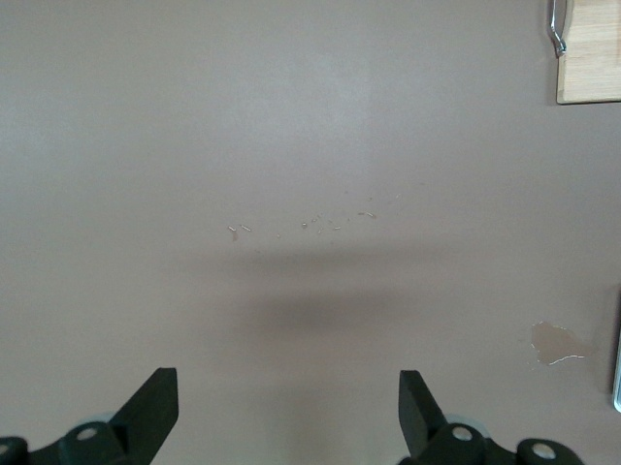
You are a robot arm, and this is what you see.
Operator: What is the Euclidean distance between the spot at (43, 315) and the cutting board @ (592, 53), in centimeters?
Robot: 87.7 cm
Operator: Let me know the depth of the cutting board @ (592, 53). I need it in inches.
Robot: 19.0 in
